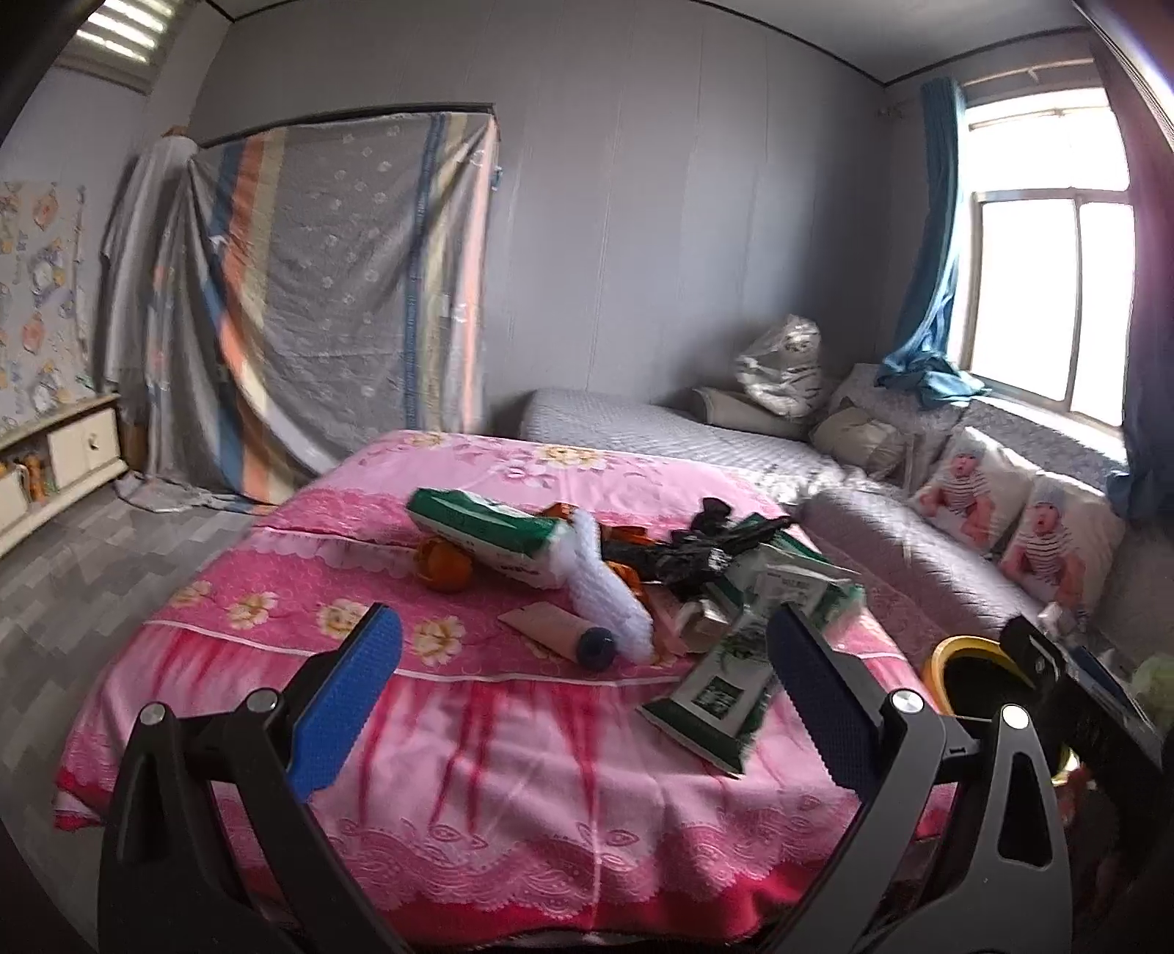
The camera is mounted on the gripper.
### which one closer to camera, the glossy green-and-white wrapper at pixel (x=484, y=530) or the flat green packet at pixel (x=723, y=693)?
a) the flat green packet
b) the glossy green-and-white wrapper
a)

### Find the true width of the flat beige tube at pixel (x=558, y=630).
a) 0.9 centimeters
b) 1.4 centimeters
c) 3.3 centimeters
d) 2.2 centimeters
c)

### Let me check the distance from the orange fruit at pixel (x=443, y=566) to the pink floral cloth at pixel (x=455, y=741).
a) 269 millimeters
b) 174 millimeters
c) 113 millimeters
b)

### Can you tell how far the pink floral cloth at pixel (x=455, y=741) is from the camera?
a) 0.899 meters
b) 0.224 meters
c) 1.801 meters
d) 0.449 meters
b)

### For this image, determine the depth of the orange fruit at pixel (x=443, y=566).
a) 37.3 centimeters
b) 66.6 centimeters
a)

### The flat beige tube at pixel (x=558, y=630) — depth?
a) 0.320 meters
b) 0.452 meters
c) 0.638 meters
a)

